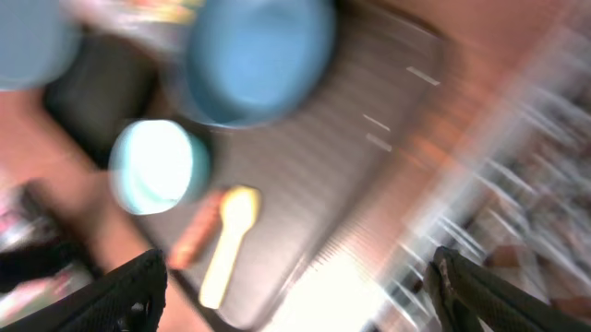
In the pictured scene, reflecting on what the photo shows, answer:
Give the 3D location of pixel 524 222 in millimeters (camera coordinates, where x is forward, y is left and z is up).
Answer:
(240, -188, -47)

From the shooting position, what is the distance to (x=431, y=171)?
0.934ft

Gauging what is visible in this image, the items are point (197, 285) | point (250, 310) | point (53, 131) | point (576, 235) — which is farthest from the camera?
point (53, 131)

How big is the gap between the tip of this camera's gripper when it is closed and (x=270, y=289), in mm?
275

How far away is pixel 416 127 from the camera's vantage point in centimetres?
29.1

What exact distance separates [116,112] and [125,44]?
12.0 cm

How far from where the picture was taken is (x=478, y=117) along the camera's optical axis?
27.2cm

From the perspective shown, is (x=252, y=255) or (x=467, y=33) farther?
(x=252, y=255)

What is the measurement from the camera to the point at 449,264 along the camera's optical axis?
8.7 cm

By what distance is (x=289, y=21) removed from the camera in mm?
370

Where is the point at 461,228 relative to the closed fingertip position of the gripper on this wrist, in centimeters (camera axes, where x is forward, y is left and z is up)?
(16.9, -14.9, -2.2)

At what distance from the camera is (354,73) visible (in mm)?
328

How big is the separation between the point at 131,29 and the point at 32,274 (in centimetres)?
41.9

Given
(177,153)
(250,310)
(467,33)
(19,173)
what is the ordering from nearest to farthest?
(467,33) < (250,310) < (177,153) < (19,173)

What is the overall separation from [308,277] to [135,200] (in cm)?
24.9

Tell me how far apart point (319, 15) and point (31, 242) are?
0.560 m

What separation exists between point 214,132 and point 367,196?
22.1 cm

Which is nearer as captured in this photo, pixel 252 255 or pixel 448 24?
pixel 448 24

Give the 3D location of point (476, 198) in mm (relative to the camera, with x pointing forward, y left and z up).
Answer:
(263, -162, -30)

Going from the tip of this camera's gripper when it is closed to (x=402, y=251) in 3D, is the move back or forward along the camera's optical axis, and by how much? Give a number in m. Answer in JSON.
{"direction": "forward", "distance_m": 0.192}

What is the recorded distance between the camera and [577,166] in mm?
229

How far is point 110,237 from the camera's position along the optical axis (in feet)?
1.591

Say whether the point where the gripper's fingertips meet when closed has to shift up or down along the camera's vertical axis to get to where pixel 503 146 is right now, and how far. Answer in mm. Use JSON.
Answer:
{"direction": "up", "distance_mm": 51}

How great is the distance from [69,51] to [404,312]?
72.9cm

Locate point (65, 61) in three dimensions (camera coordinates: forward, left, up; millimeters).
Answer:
(590, 452, 206)

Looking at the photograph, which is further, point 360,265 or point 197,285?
point 197,285

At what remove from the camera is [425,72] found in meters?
0.295
